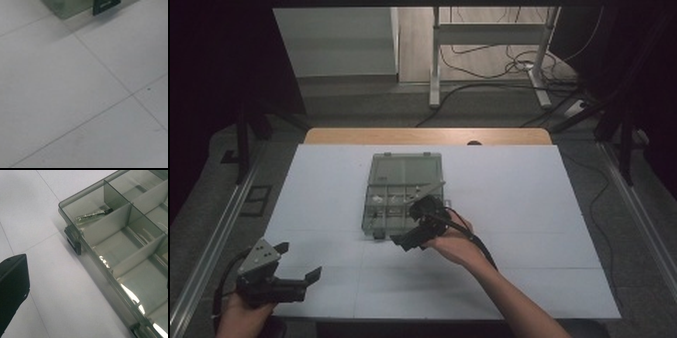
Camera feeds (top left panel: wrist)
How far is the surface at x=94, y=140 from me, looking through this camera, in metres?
0.199 metres
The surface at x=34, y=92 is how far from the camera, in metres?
0.212 metres
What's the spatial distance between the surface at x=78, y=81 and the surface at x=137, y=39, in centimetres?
6.4 centimetres
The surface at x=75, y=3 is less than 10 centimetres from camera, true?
No
